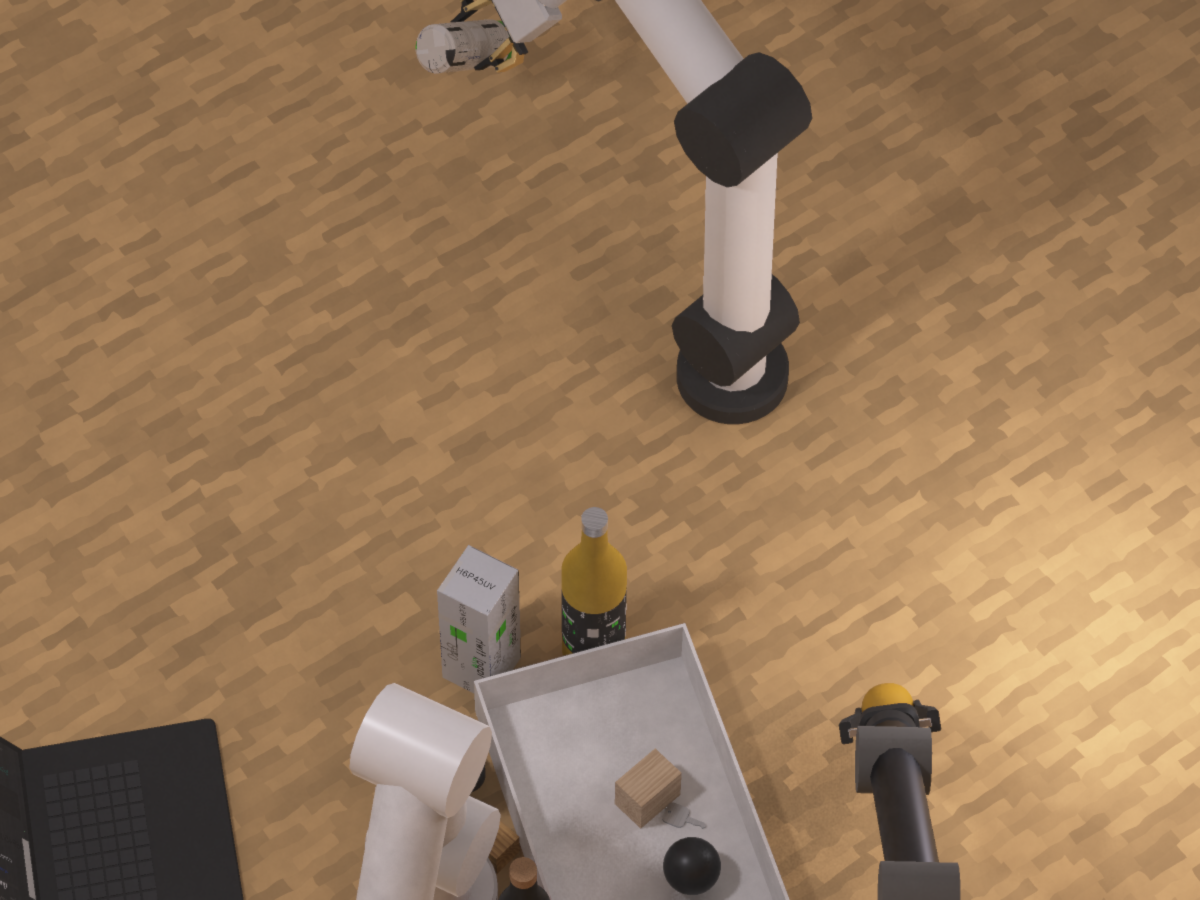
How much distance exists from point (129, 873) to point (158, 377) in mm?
692

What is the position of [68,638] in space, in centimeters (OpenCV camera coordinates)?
(-63.7, 22.6, 443.1)

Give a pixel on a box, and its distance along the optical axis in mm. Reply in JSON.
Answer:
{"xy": [479, 619], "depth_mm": 4231}

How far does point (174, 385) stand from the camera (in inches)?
182.11

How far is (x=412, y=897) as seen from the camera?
12.818 ft

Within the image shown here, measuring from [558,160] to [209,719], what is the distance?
0.925 metres

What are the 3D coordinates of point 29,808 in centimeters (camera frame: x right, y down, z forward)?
(-66.3, 41.7, 429.7)

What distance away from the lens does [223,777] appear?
4.321 meters

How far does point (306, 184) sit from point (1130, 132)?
1.079m

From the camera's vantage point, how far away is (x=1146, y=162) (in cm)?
481.9

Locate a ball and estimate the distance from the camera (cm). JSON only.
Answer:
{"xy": [692, 866], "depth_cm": 420.2}

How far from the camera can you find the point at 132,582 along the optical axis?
4.473 metres

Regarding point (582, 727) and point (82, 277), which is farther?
point (82, 277)

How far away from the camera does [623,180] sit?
479.9 cm

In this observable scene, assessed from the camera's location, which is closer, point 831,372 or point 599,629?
point 599,629

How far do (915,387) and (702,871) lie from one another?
755mm

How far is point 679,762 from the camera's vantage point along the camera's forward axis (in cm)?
434.4

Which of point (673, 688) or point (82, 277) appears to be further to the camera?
point (82, 277)

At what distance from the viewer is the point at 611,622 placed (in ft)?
14.140
